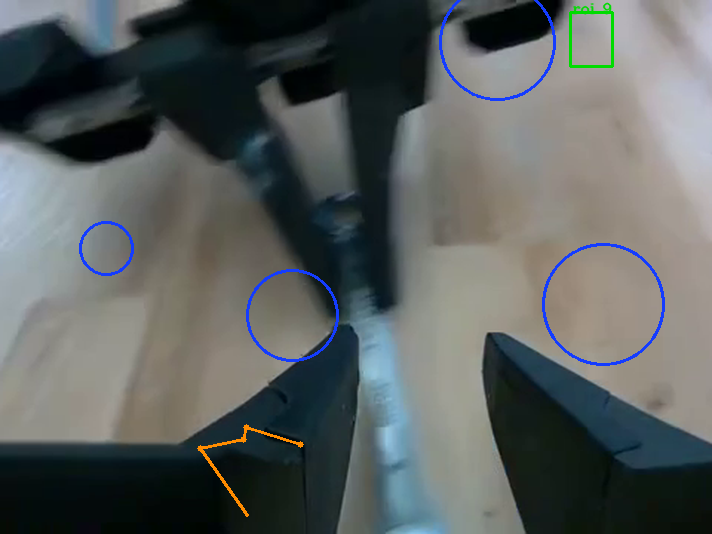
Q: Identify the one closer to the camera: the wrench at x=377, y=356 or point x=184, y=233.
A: wrench at x=377, y=356
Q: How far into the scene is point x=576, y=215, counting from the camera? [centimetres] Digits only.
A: 16.3
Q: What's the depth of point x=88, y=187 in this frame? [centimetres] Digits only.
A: 20.2
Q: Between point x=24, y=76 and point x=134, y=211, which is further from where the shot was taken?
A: point x=134, y=211
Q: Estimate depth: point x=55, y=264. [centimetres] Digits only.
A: 17.8
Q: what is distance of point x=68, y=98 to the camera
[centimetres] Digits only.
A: 14.7
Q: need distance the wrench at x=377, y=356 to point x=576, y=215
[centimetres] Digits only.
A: 8.6
